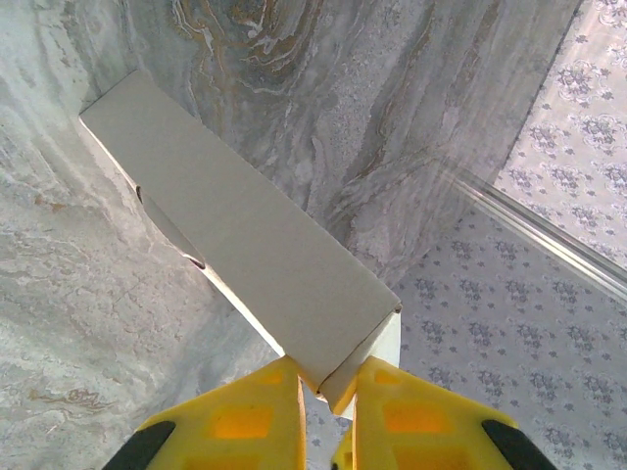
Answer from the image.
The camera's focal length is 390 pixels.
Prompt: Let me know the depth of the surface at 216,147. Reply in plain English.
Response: That's 11.8 cm.

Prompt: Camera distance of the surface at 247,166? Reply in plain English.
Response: Approximately 11.3 cm.

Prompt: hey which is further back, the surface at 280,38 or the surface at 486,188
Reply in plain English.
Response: The more distant is the surface at 486,188.

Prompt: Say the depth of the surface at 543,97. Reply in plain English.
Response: Roughly 58.9 cm from the viewpoint.

